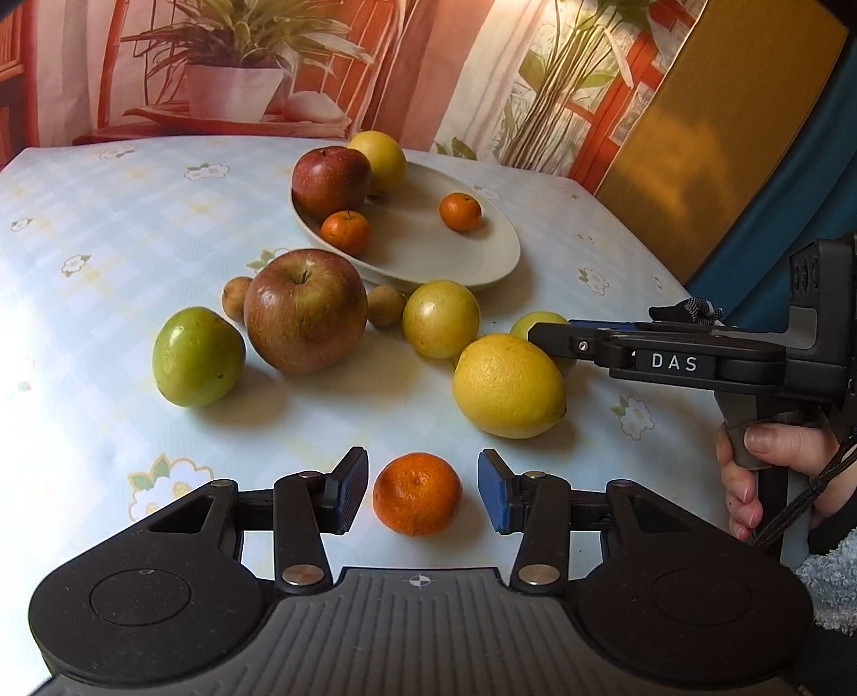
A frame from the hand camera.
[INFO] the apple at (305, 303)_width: 60 mm
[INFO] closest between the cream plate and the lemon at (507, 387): The lemon
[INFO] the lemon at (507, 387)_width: 59 mm
